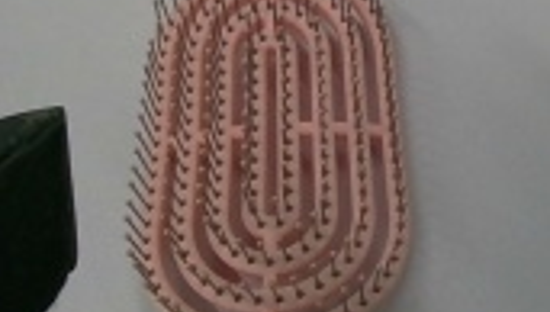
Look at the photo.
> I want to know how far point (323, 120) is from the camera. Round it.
About 0.19 m
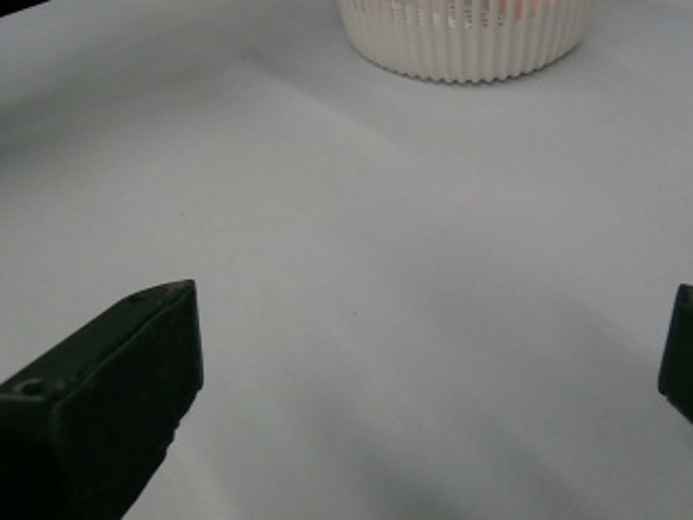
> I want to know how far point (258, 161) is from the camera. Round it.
About 0.24 m
